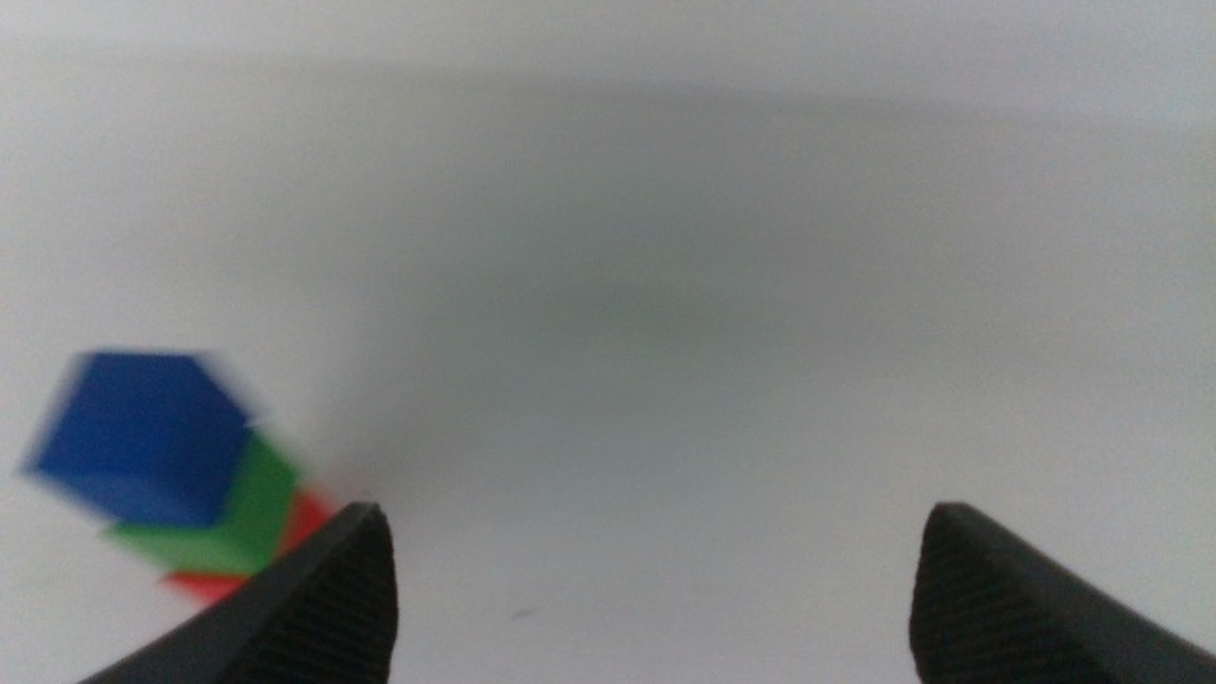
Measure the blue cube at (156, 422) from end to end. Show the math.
Physical size: about 6.7 cm
Opposite edges: (113, 515), (188, 355)
Size in the image = sqrt((188 - 113)^2 + (515 - 355)^2) = 177 px
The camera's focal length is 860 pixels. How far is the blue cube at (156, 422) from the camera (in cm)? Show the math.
Depth = focal length * physical size / size in the image = 860 * 6.7 / 177 = 32.6 cm
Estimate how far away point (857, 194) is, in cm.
53.9
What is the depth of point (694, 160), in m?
0.565
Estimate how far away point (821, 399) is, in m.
0.463
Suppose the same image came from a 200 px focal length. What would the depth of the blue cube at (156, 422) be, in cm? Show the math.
Depth = focal length * physical size / size in the image = 200 * 6.7 / 177 = 7.6 cm
